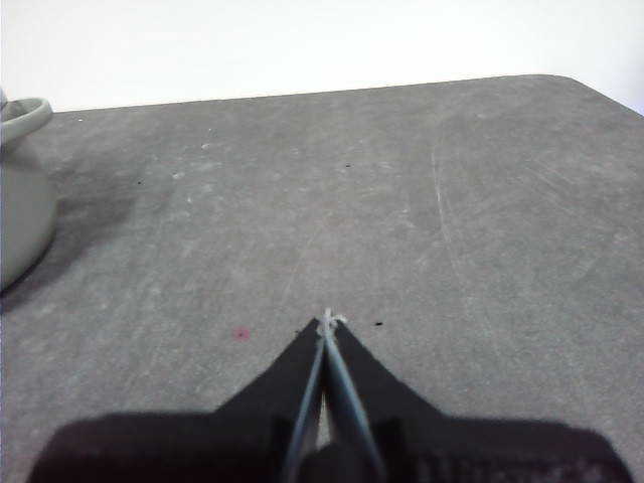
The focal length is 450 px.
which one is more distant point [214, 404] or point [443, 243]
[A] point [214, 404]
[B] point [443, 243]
B
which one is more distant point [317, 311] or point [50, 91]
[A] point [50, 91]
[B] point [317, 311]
A
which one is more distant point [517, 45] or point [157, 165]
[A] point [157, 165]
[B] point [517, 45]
B
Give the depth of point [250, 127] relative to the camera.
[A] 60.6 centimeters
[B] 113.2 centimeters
A
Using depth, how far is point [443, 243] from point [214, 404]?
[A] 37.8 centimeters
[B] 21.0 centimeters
B
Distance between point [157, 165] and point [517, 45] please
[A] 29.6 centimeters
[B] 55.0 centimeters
B
